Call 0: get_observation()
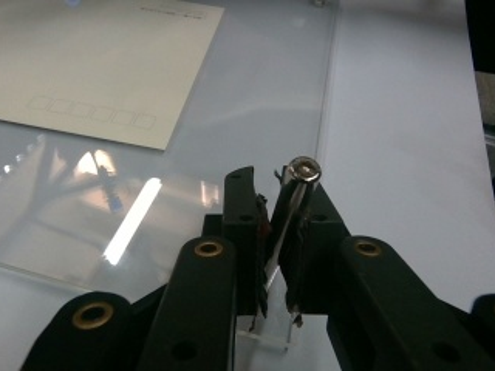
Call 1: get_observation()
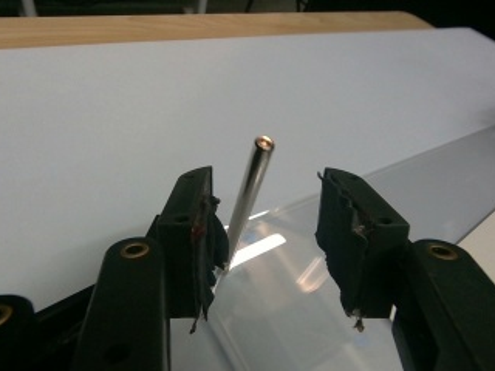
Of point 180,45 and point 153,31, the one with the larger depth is point 153,31.
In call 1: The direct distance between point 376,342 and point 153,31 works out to 31 cm.
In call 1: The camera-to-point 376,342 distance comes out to 14 cm.
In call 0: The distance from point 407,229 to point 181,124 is 11 cm.
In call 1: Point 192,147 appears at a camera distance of 19 cm.
